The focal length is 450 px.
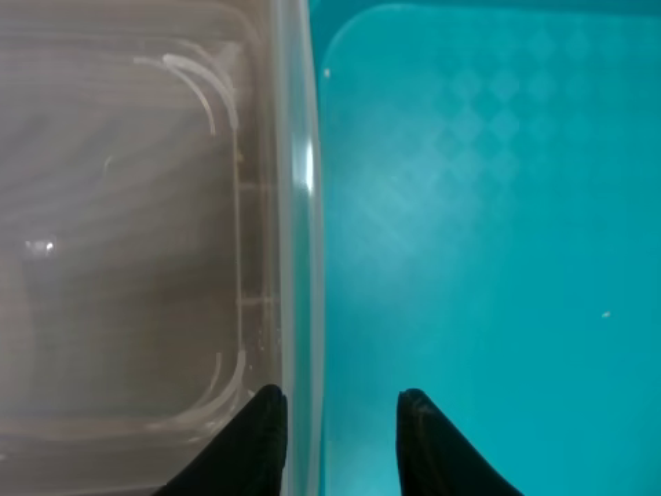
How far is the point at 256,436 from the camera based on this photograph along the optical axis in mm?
70

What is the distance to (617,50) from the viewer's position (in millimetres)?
202

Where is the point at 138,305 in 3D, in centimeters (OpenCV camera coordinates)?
(-7.9, 2.4, 18.7)

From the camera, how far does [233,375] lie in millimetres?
191

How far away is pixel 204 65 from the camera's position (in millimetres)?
184

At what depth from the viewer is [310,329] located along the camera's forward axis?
0.192 m

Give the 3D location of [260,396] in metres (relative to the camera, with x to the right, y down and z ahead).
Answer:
(-0.013, 0.028, 0.084)

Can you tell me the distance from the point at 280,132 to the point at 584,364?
0.174 metres

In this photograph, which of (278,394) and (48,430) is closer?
(278,394)

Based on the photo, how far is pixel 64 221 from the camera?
0.183 meters

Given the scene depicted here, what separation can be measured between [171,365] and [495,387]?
14.3 centimetres

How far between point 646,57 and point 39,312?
29.1 centimetres

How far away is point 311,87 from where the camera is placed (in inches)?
7.38

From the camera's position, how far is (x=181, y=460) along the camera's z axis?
0.190 meters

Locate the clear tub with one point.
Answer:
[292, 205]

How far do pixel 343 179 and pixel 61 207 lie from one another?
115 mm

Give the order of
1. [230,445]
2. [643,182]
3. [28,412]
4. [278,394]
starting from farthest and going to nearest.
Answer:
[643,182] → [28,412] → [278,394] → [230,445]

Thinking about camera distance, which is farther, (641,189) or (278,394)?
(641,189)
